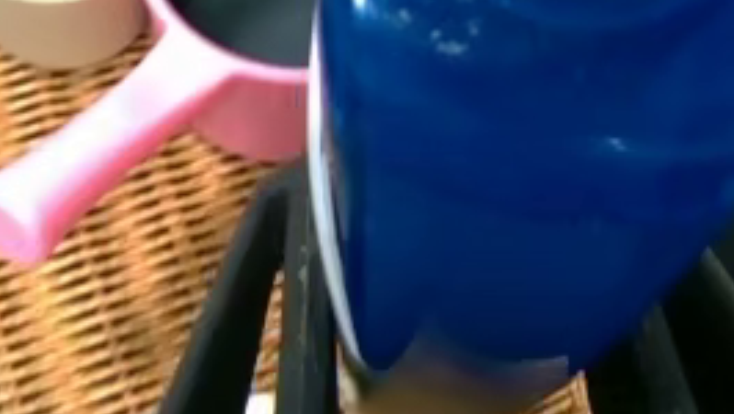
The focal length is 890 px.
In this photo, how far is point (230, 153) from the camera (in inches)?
11.31

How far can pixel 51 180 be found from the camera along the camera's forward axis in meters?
0.197

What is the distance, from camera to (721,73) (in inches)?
2.14

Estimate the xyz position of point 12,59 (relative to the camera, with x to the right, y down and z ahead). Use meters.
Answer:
(-0.117, -0.049, 0.294)

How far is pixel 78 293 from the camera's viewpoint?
0.260 metres

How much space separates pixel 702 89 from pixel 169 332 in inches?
8.79

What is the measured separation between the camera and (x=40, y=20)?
26.5 centimetres

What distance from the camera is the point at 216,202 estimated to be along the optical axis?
281 millimetres

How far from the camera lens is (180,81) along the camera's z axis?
0.227 m

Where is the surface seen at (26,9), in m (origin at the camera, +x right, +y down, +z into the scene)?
(-0.100, -0.058, 0.260)

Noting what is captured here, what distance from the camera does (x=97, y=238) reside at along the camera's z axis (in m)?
0.268

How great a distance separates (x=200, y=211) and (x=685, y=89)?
236 millimetres

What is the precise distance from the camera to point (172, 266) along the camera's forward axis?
0.886 feet

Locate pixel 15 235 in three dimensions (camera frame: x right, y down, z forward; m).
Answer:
(-0.076, 0.006, 0.193)
